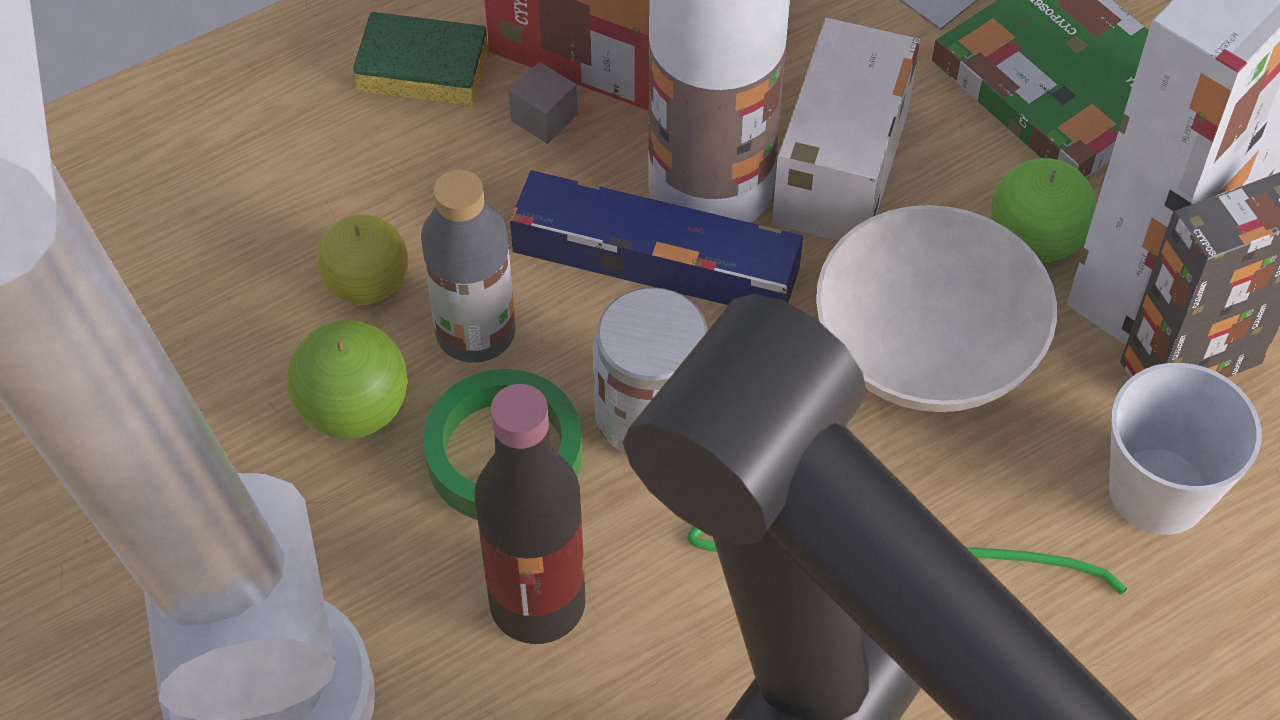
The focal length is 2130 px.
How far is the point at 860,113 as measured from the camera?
4.691ft

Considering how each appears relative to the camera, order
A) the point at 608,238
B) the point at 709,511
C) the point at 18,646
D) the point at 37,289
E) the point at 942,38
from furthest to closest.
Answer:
1. the point at 942,38
2. the point at 608,238
3. the point at 18,646
4. the point at 709,511
5. the point at 37,289

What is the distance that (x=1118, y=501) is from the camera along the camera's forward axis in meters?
1.345

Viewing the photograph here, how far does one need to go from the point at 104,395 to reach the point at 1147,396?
2.260ft

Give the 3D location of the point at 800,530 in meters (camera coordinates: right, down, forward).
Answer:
(0.067, 0.072, 0.895)

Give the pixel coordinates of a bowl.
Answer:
(938,306)

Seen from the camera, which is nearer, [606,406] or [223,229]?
[606,406]

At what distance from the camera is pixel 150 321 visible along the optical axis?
1.435 metres

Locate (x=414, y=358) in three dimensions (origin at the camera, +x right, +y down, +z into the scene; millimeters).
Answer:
(-150, -1, 1419)

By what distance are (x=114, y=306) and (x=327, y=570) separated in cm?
46.5

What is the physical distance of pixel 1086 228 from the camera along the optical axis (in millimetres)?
1423

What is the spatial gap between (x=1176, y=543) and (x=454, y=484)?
0.457m

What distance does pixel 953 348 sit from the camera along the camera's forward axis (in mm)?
1418

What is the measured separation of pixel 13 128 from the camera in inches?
30.04

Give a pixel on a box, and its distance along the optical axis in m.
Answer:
(1213, 285), 1.287 m

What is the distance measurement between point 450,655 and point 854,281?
0.370 metres

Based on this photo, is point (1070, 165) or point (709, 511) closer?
point (709, 511)

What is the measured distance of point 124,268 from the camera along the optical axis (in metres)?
1.459

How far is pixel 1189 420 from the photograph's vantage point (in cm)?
135.0
